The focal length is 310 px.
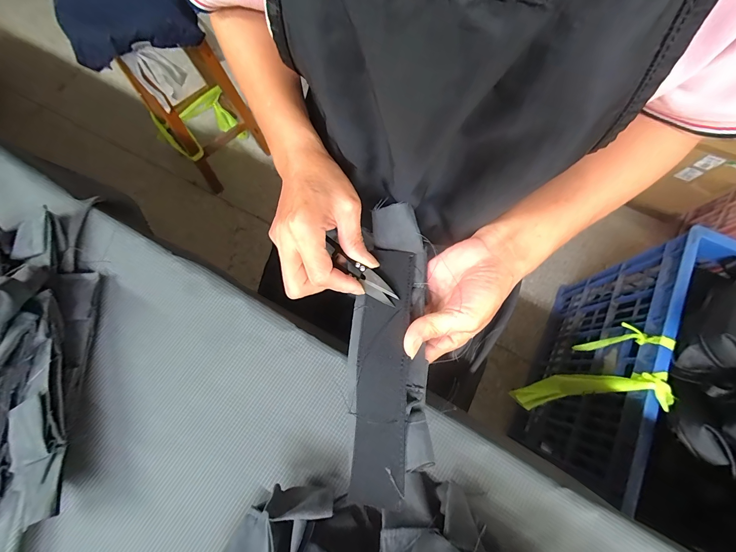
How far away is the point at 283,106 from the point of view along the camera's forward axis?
0.831 feet

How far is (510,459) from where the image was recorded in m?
0.296

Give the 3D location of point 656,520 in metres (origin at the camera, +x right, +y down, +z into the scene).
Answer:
(0.488, 0.413, 0.522)

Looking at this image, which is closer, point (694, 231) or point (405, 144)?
point (405, 144)

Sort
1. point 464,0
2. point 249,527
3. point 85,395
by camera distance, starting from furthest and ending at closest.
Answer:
point 85,395
point 249,527
point 464,0

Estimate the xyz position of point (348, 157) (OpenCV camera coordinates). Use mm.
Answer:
(-17, -101, 263)

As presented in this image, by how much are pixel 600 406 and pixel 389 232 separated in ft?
2.604

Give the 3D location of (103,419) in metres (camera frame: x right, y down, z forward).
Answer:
(-0.260, 0.141, 0.304)

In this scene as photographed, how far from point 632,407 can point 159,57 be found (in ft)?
4.322

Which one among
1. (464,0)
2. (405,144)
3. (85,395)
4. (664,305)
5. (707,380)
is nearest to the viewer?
(464,0)

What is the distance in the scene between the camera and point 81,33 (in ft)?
2.298

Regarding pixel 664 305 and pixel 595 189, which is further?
pixel 664 305

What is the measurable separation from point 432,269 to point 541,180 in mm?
101

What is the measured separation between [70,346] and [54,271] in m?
0.089

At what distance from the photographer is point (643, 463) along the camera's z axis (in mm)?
559

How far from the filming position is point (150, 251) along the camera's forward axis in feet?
1.156

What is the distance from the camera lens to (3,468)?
28.8 centimetres

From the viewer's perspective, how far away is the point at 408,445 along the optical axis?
0.206m

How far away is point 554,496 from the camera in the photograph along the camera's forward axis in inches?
11.12

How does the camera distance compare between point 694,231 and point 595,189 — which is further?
point 694,231

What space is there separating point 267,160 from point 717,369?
150.0 cm

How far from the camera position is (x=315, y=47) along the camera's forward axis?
0.627ft

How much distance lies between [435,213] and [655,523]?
2.210 feet
